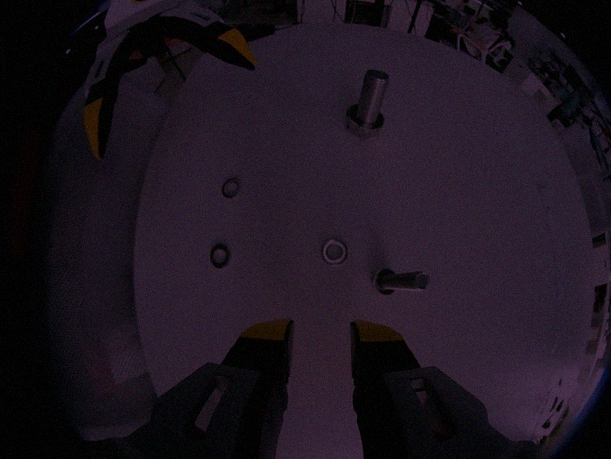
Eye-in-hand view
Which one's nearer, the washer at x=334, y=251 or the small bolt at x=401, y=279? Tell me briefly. The small bolt is closer.
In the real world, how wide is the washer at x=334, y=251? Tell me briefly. Best guess: 0.8 inches.
